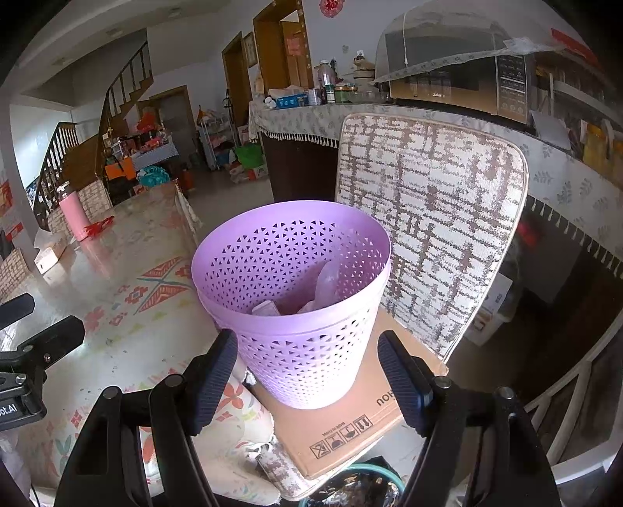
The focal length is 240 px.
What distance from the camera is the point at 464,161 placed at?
28.9cm

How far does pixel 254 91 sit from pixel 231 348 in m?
3.096

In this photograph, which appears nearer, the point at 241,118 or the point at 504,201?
the point at 504,201

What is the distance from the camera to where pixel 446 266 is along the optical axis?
37.6 cm

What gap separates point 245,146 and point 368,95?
2.622 m

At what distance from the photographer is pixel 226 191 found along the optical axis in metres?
2.712

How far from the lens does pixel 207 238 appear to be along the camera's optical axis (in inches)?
10.27

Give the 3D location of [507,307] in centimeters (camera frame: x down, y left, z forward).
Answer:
(15.1, -79.1, 69.2)

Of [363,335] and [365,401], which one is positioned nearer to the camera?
[363,335]

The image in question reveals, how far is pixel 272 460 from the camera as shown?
315mm

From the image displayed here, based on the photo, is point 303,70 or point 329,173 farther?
point 303,70

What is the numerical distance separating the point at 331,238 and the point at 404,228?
187 mm

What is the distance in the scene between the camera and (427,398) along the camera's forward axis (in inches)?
2.54

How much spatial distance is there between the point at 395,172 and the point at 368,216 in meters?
0.204

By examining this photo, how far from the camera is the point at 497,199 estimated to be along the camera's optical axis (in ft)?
0.860

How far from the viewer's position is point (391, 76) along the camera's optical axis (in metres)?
0.596

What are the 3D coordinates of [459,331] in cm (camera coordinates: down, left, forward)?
(12.2, -29.6, 38.6)

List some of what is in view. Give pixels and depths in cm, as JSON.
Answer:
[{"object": "purple perforated waste basket", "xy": [296, 343], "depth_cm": 18.1}, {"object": "flat cardboard box", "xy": [349, 422], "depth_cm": 30.7}]
